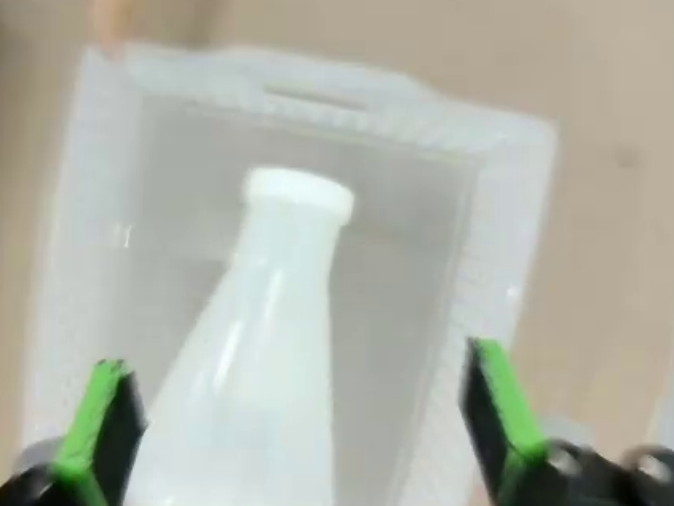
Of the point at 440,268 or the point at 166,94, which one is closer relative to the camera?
the point at 166,94

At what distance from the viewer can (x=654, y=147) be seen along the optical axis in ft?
1.062

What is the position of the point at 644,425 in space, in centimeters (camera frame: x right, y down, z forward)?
(20.7, 11.6, 33.9)

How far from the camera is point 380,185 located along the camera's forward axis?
1.026 feet

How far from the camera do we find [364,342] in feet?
1.051

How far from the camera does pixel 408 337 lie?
322 mm

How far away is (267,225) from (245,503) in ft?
0.418

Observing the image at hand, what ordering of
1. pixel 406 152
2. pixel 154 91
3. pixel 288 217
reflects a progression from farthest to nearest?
1. pixel 406 152
2. pixel 154 91
3. pixel 288 217

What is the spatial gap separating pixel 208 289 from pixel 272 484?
11.5 centimetres

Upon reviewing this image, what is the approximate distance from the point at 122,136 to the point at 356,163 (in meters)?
0.126

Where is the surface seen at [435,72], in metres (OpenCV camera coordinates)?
(0.056, -0.101, 0.312)

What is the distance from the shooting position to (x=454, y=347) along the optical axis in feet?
1.008

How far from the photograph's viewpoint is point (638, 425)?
339 mm

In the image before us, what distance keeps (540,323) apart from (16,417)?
32.5 cm

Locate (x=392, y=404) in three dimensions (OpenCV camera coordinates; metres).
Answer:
(0.032, 0.087, 0.325)

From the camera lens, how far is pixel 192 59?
23.0 centimetres

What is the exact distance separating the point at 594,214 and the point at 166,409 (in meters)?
0.261

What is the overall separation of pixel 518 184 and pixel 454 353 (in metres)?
0.100

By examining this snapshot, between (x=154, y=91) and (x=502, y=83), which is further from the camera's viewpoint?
(x=502, y=83)

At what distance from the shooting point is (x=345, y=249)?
12.39 inches

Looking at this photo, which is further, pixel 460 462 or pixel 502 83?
pixel 502 83

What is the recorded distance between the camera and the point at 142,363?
1.025ft

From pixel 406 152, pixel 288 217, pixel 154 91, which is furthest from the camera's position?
pixel 406 152
